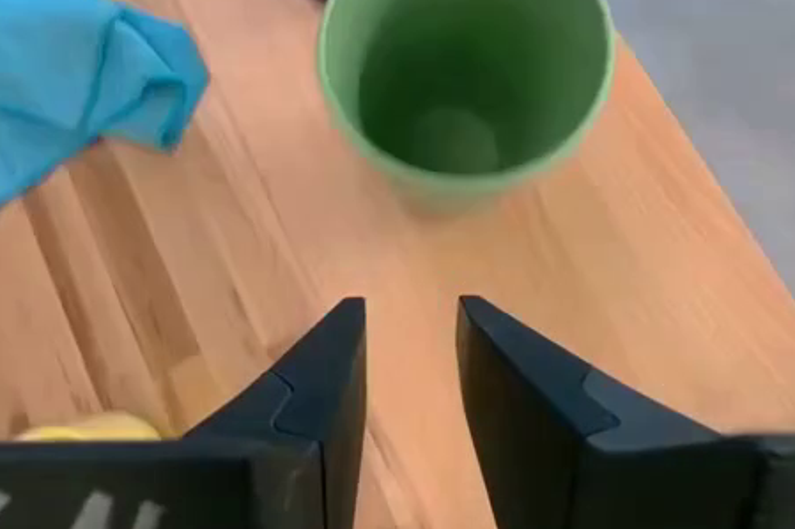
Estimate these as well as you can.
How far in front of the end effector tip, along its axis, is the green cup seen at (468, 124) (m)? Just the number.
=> 0.204
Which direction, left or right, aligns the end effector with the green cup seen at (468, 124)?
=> right
